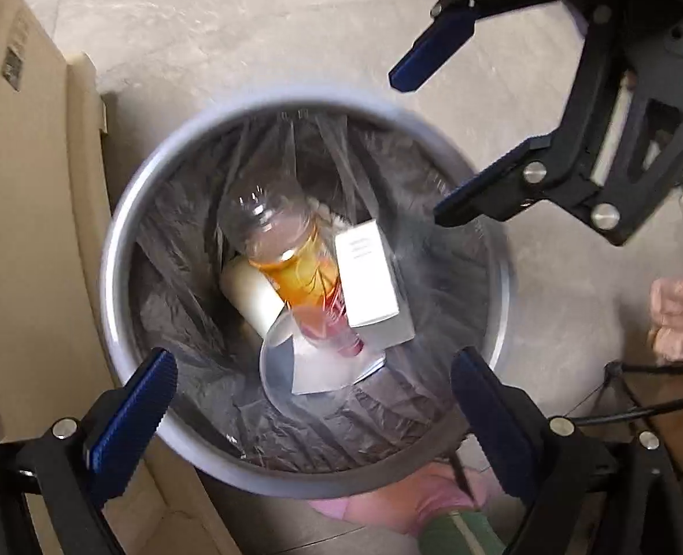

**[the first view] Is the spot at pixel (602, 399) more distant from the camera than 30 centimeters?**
yes

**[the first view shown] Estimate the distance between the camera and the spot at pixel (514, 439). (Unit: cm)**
about 7.2 centimeters

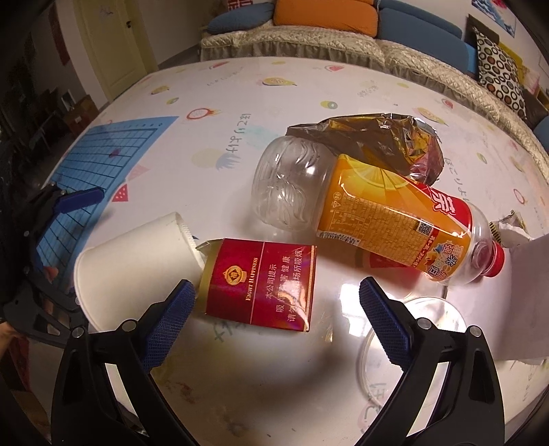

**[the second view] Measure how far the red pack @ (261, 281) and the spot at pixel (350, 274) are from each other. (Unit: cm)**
about 7.3 centimeters

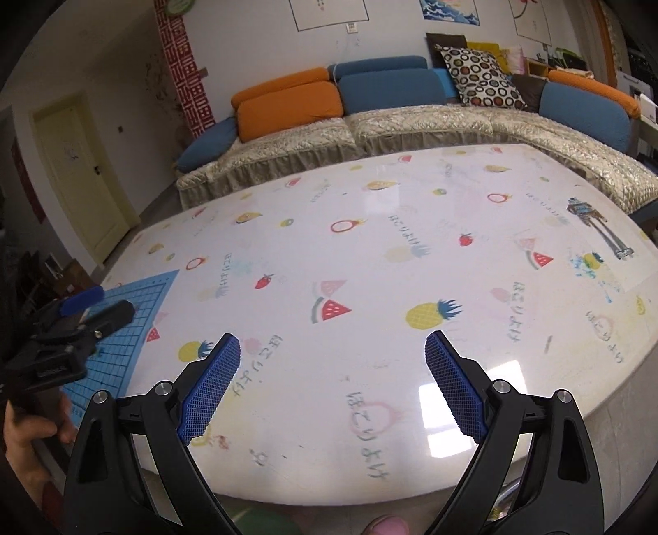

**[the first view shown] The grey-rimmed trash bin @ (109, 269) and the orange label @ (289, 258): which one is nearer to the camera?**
the grey-rimmed trash bin

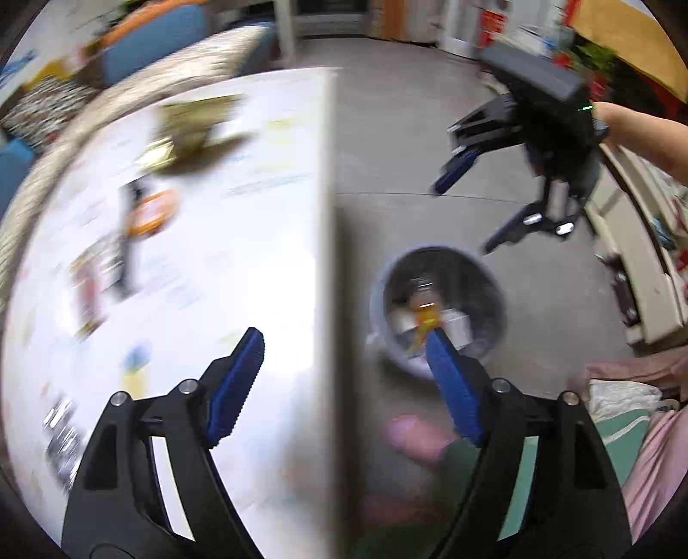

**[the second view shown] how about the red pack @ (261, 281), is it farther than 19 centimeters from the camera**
no

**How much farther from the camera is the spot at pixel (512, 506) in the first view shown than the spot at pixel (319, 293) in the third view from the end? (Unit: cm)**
28.7 centimeters

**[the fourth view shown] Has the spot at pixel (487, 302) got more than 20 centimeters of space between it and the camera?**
yes

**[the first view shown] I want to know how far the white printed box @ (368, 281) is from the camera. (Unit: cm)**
about 28.6 centimeters

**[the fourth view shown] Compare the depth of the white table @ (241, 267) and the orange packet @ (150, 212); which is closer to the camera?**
the white table

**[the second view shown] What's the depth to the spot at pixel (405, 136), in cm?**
about 10.9 centimeters

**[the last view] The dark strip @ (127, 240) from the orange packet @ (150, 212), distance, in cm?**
about 4.3 centimeters

